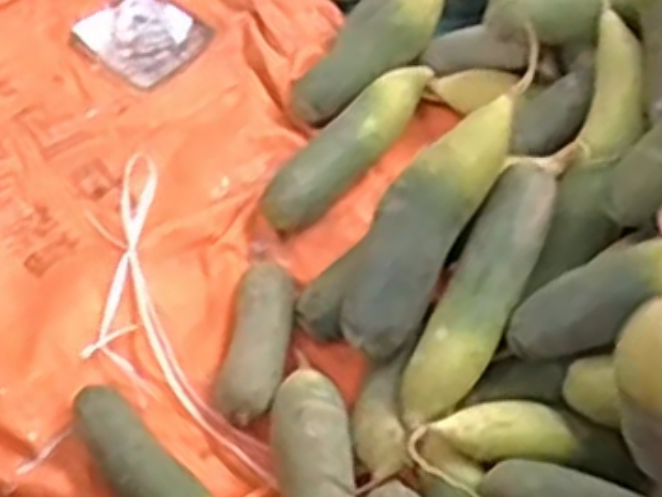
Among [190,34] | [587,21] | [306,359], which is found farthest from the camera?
[190,34]

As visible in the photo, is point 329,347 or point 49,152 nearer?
point 329,347

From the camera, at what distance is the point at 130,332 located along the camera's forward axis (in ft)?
2.887

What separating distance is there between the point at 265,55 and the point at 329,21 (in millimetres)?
81

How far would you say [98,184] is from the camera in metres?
1.003

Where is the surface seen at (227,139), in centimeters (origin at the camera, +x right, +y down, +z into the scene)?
(-9.4, -10.0, 103.2)

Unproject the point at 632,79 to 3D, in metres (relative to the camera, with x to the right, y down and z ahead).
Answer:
(0.234, -0.132, 0.916)

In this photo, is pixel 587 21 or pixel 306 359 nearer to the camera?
pixel 306 359

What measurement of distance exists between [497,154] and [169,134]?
321mm

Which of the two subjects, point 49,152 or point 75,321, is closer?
point 75,321

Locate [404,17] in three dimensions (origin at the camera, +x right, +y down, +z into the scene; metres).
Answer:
(0.066, -0.210, 1.039)

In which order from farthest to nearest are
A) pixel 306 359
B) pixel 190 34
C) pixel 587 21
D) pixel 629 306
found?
pixel 190 34 → pixel 587 21 → pixel 306 359 → pixel 629 306

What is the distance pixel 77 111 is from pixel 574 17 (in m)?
0.454

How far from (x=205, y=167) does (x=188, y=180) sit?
0.021 m

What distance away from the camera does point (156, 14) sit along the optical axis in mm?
1144

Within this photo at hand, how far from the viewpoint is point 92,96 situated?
107.0 cm

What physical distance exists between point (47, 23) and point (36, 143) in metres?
0.177

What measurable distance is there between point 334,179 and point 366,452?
0.261 m

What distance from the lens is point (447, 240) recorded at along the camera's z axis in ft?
2.797

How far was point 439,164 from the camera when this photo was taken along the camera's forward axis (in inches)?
33.68

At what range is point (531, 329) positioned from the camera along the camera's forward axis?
2.703 feet

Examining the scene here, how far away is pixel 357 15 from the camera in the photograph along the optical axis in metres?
1.121

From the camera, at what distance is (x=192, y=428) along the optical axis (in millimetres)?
852
